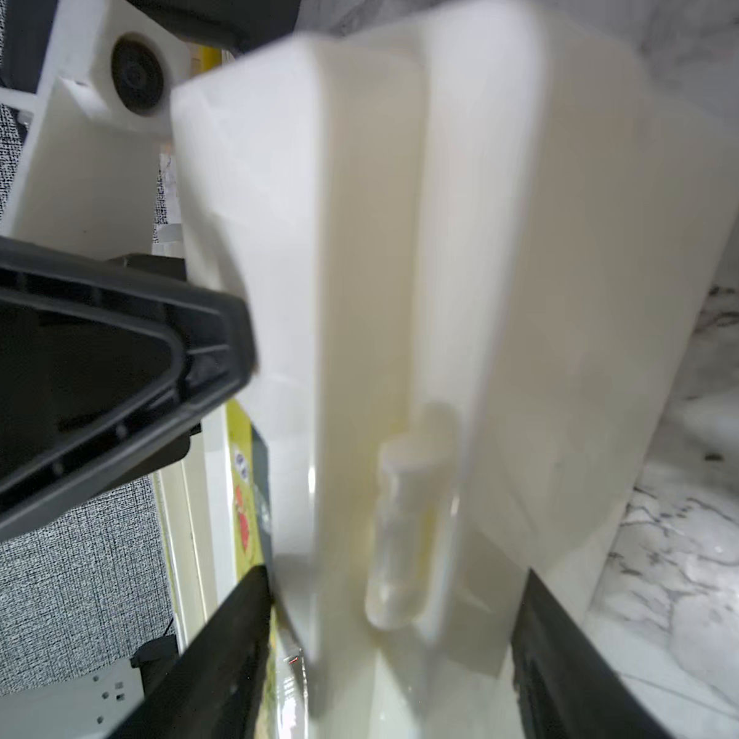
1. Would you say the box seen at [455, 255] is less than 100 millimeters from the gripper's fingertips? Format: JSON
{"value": true}
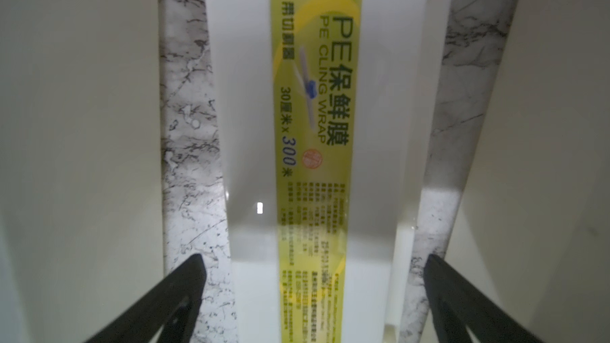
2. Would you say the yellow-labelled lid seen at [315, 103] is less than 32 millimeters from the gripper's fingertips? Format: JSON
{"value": false}
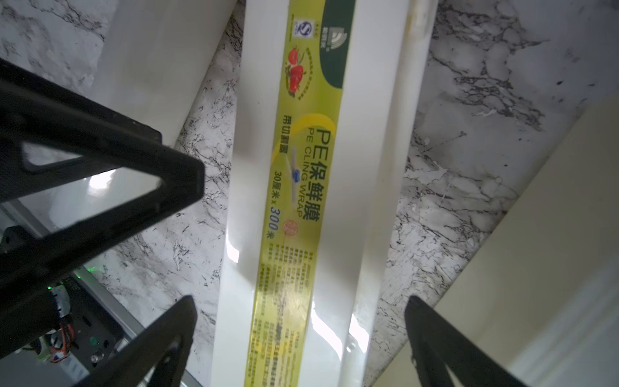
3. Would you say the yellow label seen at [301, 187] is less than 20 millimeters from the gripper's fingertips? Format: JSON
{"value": false}
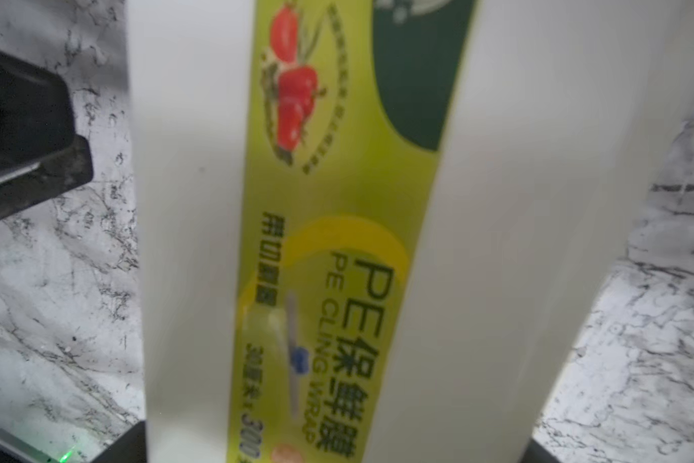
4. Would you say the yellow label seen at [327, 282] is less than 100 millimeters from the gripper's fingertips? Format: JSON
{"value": true}
